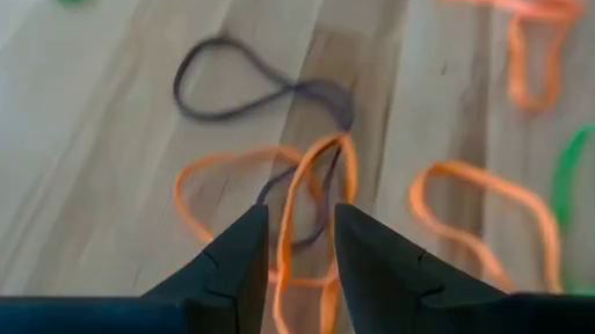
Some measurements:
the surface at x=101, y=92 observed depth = 15.7 cm
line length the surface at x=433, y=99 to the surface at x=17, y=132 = 18.1 cm
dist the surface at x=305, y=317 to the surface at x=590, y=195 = 13.2 cm
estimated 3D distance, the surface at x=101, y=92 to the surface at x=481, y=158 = 16.8 cm
